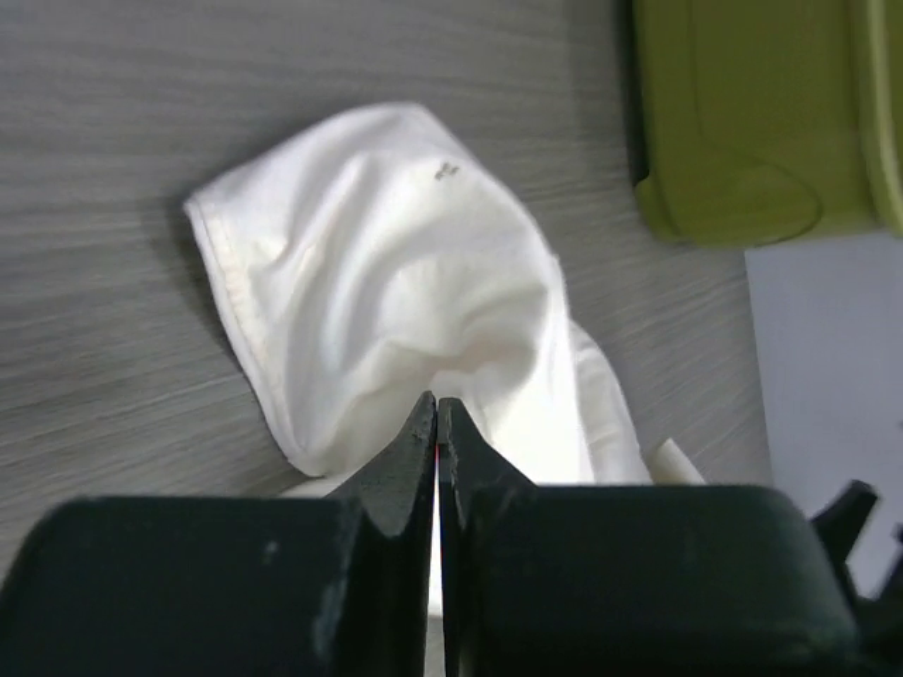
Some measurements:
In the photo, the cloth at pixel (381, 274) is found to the left of the gripper.
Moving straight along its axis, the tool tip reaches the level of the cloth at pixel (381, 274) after 8 centimeters.
